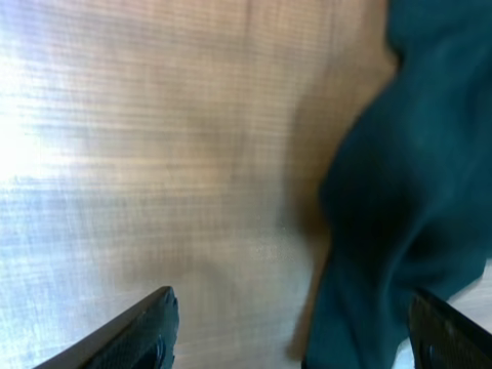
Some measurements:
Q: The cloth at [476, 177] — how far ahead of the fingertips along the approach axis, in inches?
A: 3.2 in
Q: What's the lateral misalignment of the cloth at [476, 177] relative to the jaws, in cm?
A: right by 9.3 cm
